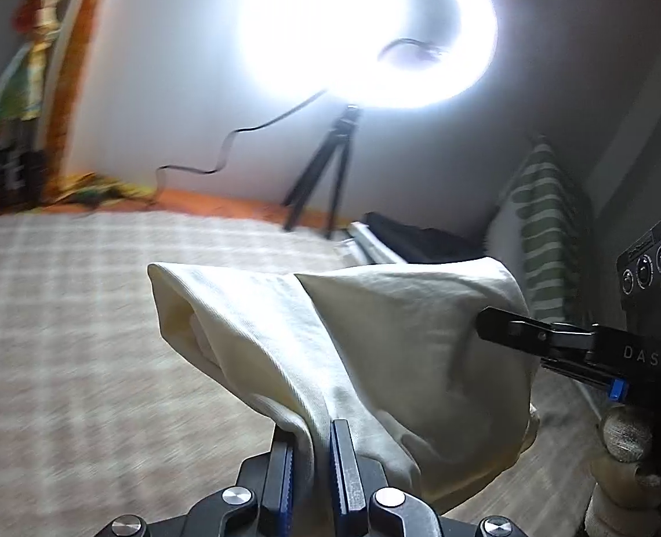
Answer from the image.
(1) Is pixel (429, 425) further back in the scene than the checked bedspread near (11, 338)? True or false?
Solution: False
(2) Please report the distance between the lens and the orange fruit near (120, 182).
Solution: No orange fruit visible
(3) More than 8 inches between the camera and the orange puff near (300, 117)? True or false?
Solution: Orange puff not visible
(4) What's the depth of the cream garment near (360, 350) in this frame?
Solution: 6.3 inches
